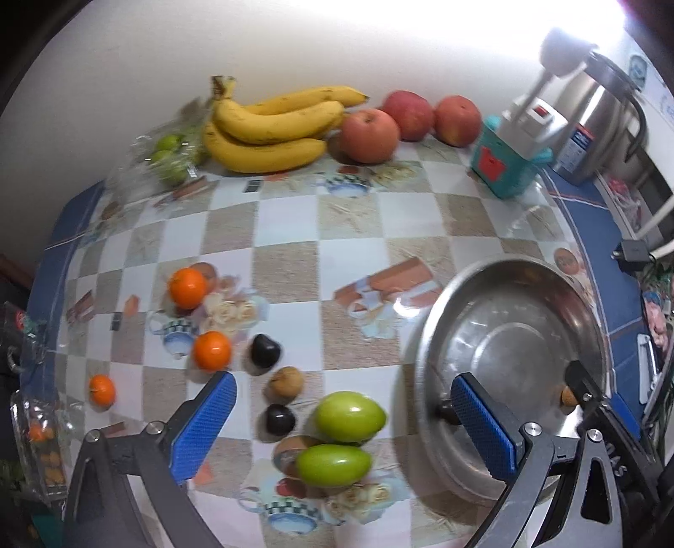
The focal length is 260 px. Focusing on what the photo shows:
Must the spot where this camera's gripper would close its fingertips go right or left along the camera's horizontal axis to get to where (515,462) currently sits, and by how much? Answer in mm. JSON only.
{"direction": "right", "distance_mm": 53}

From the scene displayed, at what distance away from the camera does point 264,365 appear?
0.198 meters

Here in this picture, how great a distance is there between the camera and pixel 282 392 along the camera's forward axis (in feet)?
0.605

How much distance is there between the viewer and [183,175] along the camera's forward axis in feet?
0.928

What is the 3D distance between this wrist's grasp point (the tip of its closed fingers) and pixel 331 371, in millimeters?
83

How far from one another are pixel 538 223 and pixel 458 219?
13.1 cm

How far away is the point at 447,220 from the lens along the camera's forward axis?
0.256 meters

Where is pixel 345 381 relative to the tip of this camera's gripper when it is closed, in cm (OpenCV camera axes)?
(0.4, 3.5, 7.5)

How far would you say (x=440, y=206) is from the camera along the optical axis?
0.263m

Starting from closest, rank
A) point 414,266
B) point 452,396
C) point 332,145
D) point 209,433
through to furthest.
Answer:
point 209,433
point 452,396
point 414,266
point 332,145

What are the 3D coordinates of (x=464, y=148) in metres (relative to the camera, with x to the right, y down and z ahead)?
(0.183, -0.222, 0.309)

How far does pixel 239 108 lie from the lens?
0.242 metres

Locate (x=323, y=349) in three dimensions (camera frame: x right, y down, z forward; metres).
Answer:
(-0.015, 0.044, 0.215)

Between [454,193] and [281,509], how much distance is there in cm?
37.6

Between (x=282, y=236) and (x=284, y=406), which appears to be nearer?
(x=284, y=406)

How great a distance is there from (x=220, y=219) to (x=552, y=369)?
0.401 metres

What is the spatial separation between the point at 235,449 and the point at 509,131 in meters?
0.401

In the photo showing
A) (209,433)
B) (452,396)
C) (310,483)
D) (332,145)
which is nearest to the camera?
(209,433)

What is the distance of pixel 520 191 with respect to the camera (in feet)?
0.875

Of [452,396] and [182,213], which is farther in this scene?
[182,213]

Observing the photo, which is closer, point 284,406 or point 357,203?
point 284,406

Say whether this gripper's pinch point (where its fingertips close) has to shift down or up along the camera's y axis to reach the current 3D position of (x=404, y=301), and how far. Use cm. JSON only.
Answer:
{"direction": "up", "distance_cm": 3.1}

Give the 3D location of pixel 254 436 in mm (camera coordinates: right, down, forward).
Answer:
(-74, 119, 189)

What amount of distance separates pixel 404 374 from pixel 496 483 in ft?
0.467

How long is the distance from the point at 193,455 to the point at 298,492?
15.5cm

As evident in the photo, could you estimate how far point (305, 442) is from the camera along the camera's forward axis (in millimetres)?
188

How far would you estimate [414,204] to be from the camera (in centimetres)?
26.3
